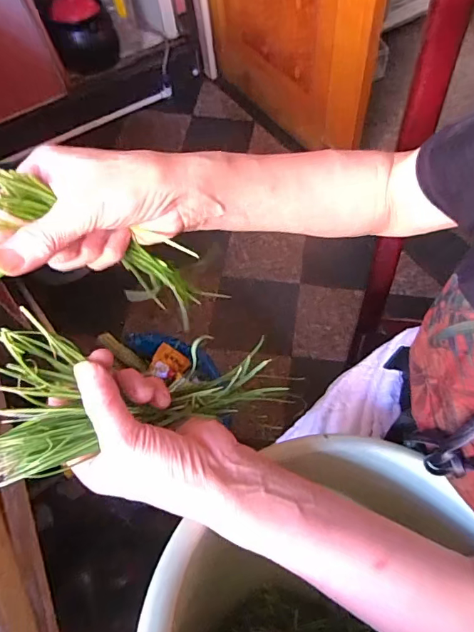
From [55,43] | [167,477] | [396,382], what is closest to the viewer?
[167,477]

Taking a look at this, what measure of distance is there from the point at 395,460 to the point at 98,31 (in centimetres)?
175.1

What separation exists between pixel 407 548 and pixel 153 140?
1.74m

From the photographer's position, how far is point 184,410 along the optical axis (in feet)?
1.05

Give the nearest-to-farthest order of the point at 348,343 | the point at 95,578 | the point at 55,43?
the point at 95,578, the point at 348,343, the point at 55,43

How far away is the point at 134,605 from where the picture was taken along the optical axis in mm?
831

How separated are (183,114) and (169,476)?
1.74 m

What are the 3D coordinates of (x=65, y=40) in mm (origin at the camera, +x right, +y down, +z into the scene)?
(-540, -889, 1567)

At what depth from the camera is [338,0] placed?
3.599ft

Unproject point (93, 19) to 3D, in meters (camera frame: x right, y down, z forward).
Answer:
(-0.456, -0.969, 1.576)

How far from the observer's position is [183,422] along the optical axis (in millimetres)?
316

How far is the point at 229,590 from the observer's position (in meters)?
0.48

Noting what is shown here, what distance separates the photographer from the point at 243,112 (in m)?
1.74

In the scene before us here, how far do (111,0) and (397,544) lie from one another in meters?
1.86

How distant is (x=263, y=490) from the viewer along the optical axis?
0.29 meters

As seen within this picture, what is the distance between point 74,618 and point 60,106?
1529 millimetres

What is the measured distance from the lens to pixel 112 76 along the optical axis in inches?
66.37

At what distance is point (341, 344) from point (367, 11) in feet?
2.66

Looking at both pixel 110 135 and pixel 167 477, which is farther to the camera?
pixel 110 135

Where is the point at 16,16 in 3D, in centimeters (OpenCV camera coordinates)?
(-62.7, -87.3, 143.6)

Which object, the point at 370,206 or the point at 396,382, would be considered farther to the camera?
the point at 396,382

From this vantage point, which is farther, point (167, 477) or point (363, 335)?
point (363, 335)

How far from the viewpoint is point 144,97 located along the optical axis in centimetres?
172.7
